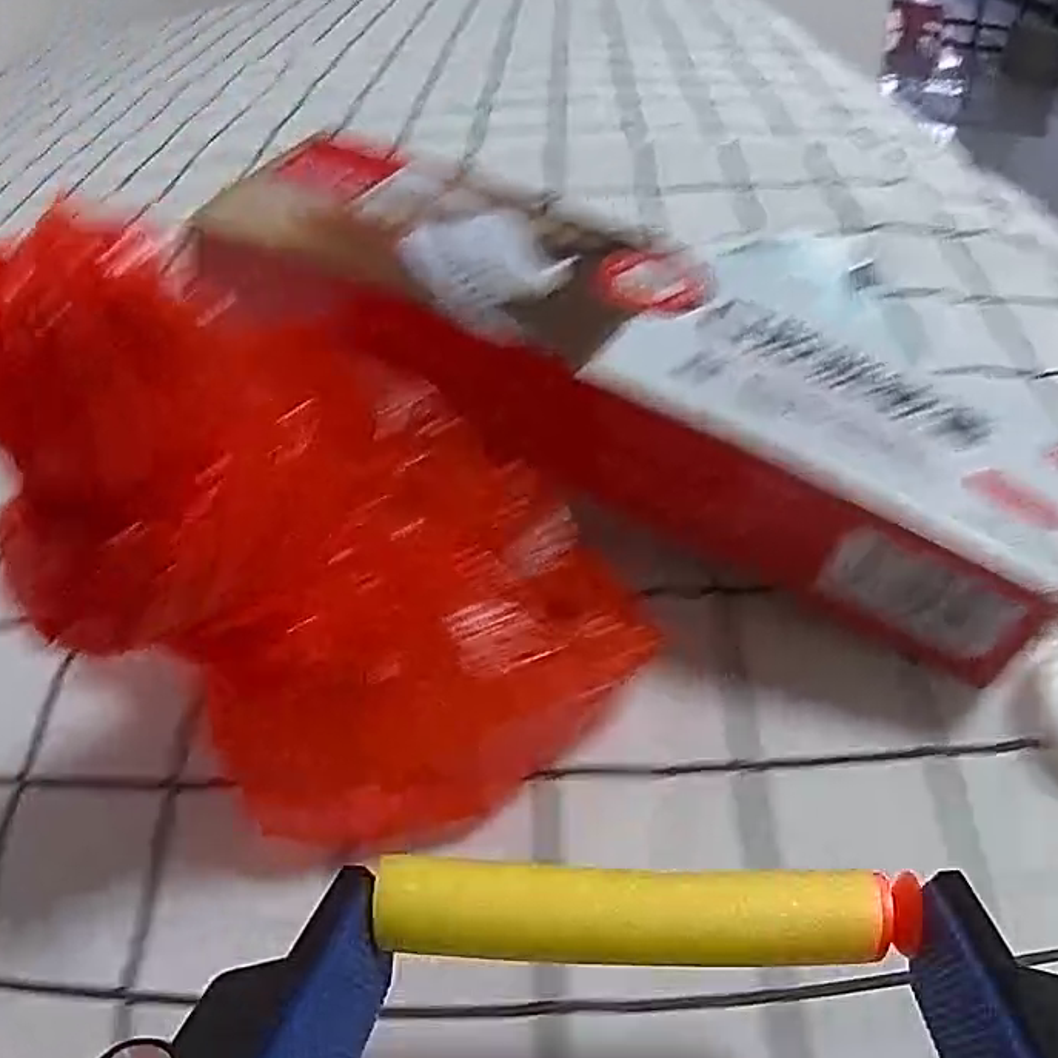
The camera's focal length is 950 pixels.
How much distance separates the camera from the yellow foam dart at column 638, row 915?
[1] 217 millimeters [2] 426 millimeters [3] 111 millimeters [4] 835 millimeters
[3]
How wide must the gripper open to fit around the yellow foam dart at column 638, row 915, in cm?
1.2 centimeters
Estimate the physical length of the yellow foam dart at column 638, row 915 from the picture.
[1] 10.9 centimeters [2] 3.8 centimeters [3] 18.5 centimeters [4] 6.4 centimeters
[4]
